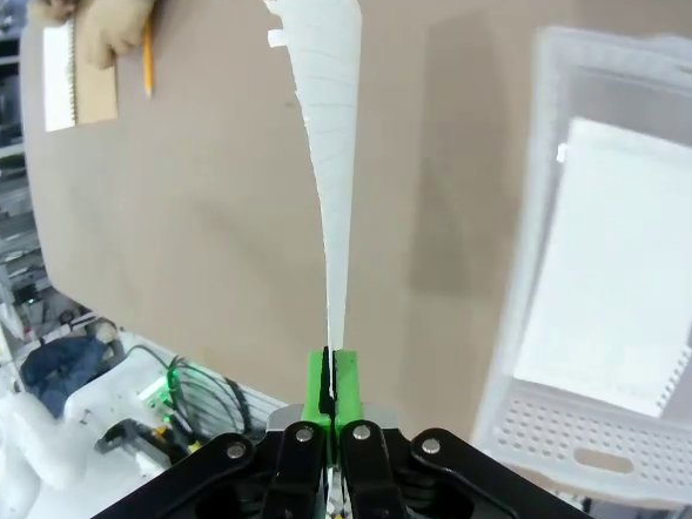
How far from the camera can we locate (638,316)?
26.2 centimetres

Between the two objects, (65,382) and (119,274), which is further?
(65,382)

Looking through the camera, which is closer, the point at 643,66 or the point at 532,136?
the point at 643,66

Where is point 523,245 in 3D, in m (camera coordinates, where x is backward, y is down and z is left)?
(-0.295, -0.010, -0.130)

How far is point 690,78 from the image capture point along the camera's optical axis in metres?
0.173

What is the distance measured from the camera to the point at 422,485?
89mm

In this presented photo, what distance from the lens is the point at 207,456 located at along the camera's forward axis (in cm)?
8.7

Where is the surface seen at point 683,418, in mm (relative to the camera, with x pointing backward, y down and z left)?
(-258, 132, -282)

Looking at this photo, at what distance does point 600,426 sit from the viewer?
28.5 cm

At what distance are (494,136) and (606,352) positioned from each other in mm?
186

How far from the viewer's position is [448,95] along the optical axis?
0.949 feet

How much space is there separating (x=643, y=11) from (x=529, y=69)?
0.317 ft

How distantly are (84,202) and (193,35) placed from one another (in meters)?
0.385

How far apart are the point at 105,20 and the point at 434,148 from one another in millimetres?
413

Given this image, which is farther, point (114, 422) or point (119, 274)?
point (114, 422)

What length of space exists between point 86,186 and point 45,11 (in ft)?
0.979

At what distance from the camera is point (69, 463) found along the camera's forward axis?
2.089 feet

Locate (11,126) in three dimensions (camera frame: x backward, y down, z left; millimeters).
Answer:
(-2137, -902, 2252)

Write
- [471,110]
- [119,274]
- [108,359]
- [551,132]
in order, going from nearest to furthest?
[551,132]
[471,110]
[119,274]
[108,359]

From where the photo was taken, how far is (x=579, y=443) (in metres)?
0.273

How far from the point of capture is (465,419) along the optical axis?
371 mm

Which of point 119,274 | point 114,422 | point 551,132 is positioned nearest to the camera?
point 551,132

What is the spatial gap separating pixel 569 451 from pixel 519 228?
173 mm
